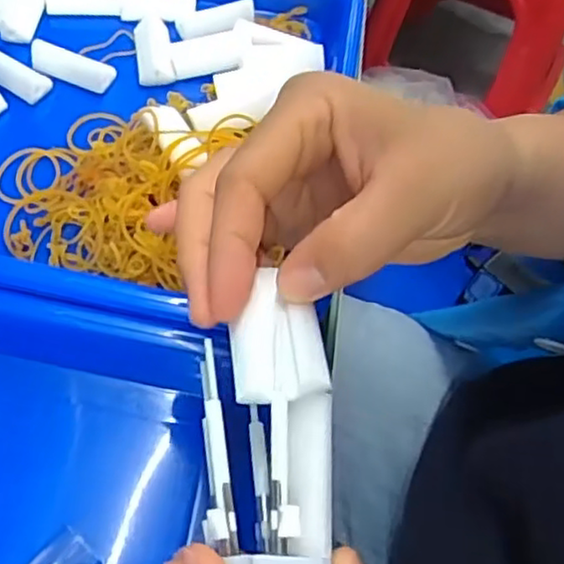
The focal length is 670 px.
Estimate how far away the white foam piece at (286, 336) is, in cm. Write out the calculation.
Edges: (269, 267), (269, 404)
Real size ≈ 4.2 cm
Size in the image = 404 − 267 = 137 px
Distance = focal length × real size ÷ size in the image = 670 × 4.2 ÷ 137 = 20.5 cm
